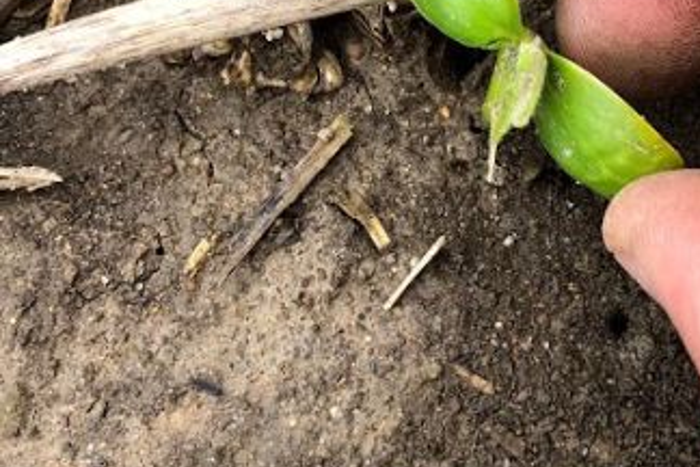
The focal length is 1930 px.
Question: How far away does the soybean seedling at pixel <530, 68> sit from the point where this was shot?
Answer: 15.3 centimetres

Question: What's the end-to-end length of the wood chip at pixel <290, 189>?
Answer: 1.8 centimetres

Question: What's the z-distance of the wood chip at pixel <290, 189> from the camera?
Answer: 16.8 centimetres

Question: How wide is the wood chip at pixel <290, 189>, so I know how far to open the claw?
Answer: 0.2 centimetres

